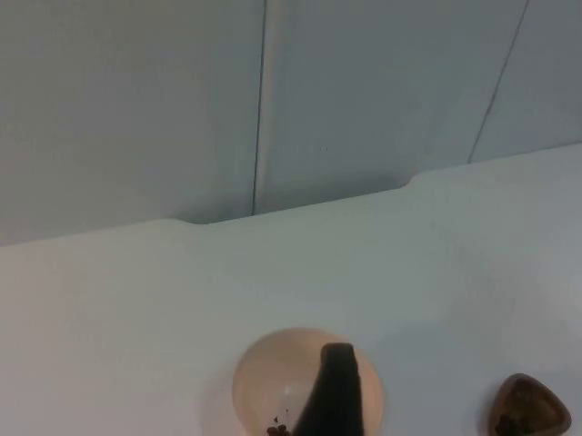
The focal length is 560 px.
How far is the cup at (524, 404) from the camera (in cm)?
61.4
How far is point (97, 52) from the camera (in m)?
0.590
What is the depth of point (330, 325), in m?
0.674
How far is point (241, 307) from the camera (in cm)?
68.2
